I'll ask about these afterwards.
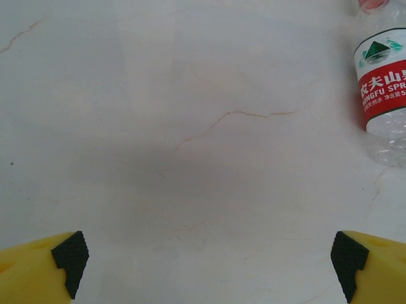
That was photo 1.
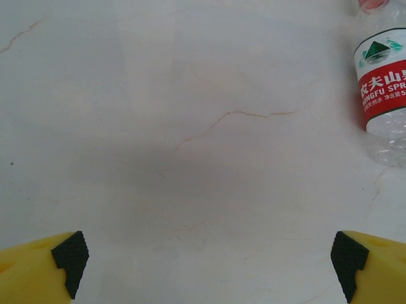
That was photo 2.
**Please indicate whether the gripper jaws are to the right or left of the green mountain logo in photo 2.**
left

